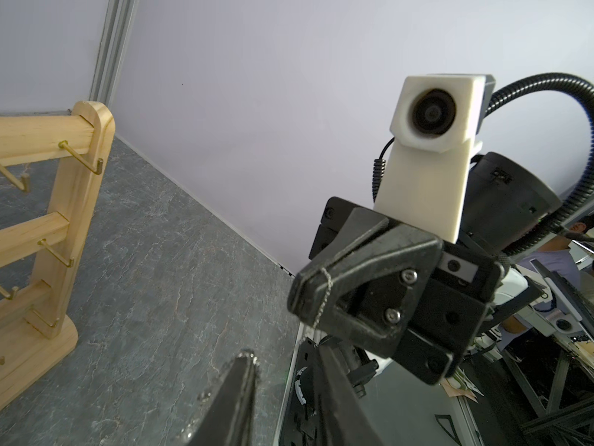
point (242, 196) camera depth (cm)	67.6
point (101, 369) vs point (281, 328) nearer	point (101, 369)
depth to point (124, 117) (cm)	65.5
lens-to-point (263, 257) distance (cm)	65.6
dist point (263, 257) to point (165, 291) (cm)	27.5
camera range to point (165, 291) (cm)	42.0
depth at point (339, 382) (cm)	7.7
